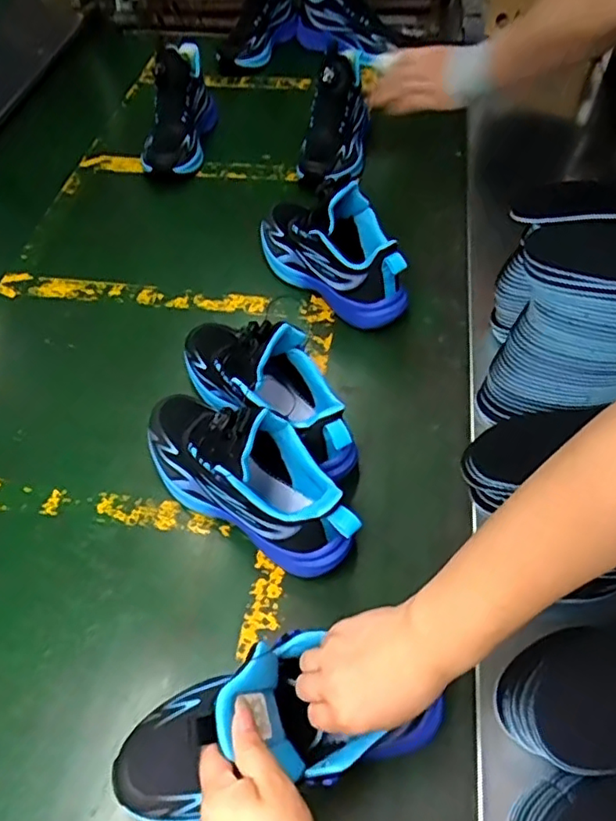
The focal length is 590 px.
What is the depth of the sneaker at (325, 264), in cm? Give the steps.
Edge pixels: (288, 202), (371, 330)
Real size across the view ≈ 17.8 cm
Apparent size = √((371 - 288)² + (330 - 202)²) = 153 px
Depth = focal length · real size / apparent size = 590 · 17.8 / 153 = 68.6 cm
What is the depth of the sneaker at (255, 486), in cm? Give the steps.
Edge pixels: (152, 410), (355, 540)
Real size across the view ≈ 21.5 cm
Apparent size = √((355 - 152)² + (540 - 410)²) = 241 px
Depth = focal length · real size / apparent size = 590 · 21.5 / 241 = 52.6 cm
